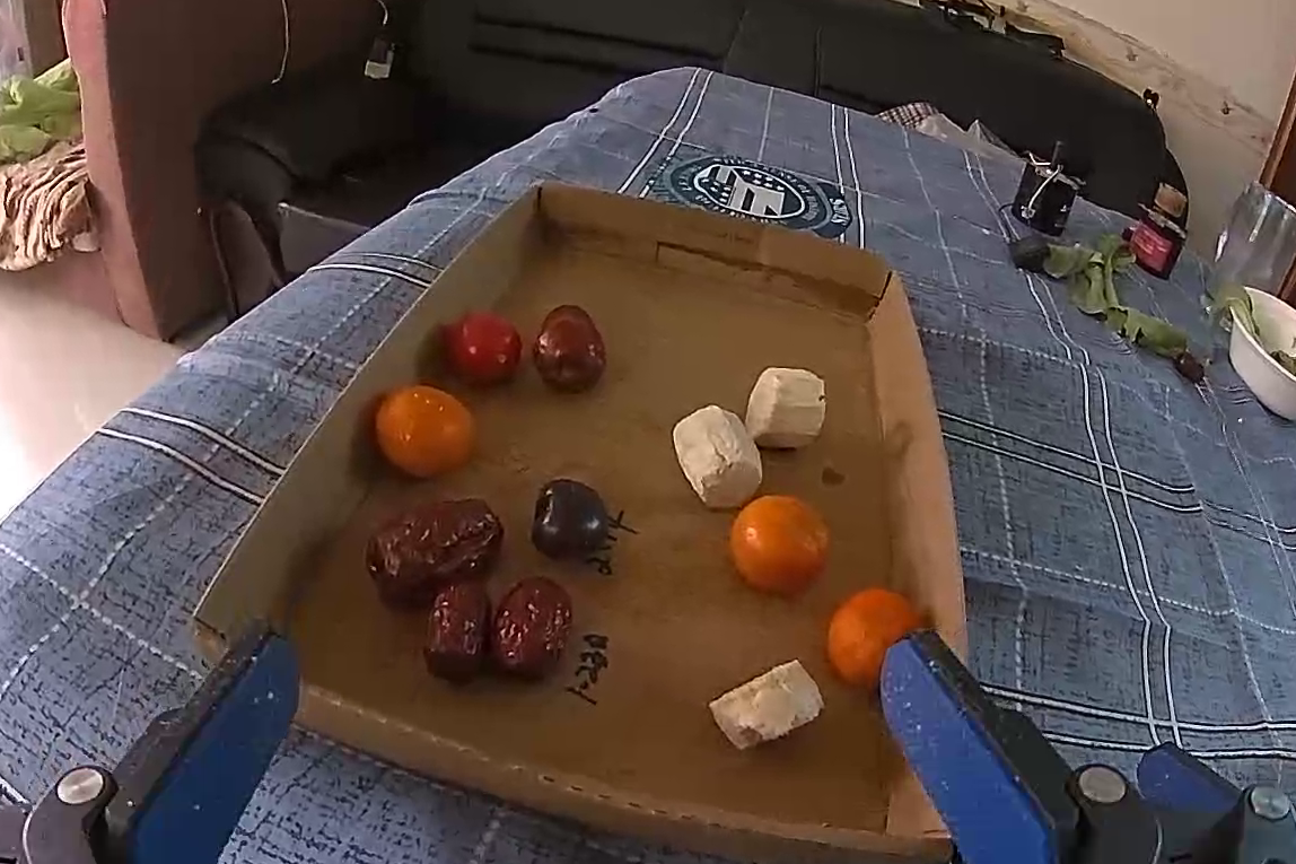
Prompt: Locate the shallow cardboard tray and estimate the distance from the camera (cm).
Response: (925, 396), 26 cm

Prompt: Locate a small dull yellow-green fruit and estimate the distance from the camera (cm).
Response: Can't see any small dull yellow-green fruit.

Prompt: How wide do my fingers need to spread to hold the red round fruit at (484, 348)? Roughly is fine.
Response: 3 cm.

